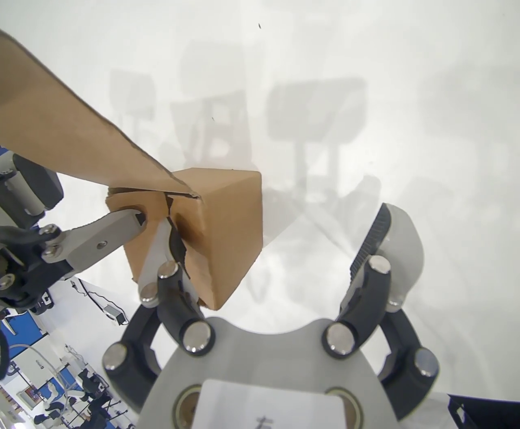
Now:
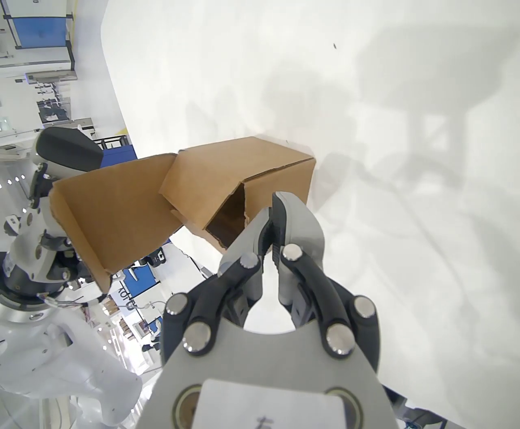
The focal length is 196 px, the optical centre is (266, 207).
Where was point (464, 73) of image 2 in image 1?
[363, 54]
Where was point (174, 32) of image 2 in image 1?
out of view
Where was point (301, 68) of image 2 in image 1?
[228, 42]
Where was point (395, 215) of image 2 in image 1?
[316, 183]
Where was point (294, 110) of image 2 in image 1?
[221, 84]
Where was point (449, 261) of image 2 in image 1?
[362, 219]
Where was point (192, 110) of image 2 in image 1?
[99, 85]
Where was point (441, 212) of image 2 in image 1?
[352, 175]
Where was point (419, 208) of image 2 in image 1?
[335, 174]
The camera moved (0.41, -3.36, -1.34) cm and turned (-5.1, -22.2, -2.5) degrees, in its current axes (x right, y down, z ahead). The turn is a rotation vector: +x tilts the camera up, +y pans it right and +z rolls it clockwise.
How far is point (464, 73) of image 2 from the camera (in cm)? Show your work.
Same point in image 1: (363, 54)
Lens distortion: too large to triangulate
Depth by eye ≈ 9.1 cm
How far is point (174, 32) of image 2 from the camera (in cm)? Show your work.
Same point in image 1: out of view, so can't triangulate
Depth by eye ≈ 23.3 cm
